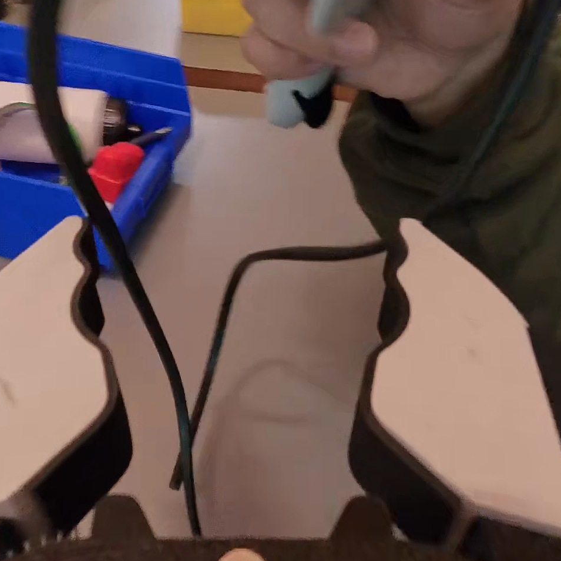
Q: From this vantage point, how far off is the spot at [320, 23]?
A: 109 millimeters
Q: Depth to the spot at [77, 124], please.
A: 402 millimeters
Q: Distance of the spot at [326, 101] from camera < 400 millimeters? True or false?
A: true
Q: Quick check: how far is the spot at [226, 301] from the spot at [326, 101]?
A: 190 millimeters
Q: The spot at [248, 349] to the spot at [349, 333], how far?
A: 81 millimeters
